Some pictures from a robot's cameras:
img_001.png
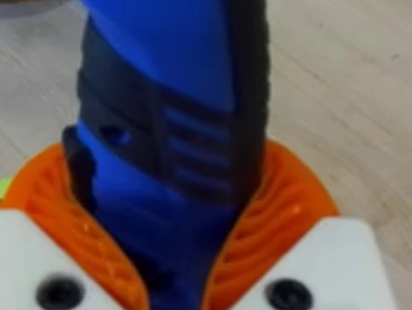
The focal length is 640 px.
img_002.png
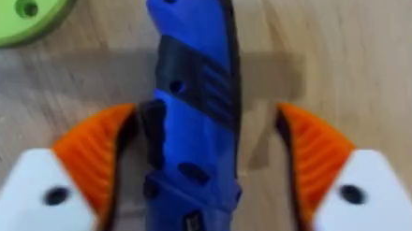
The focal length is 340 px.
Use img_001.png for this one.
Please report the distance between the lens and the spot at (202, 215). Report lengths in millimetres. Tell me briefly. About 144 mm from the camera.
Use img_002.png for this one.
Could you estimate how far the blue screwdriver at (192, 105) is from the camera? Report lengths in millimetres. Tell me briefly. Approximately 183 mm.
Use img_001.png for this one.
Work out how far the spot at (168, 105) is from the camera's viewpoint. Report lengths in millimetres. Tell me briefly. Looks like 128 mm.
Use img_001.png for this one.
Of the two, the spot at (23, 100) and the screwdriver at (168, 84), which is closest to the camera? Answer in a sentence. The screwdriver at (168, 84) is closest.
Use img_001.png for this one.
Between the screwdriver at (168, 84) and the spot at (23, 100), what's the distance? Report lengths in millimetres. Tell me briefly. Somewhere around 230 mm.
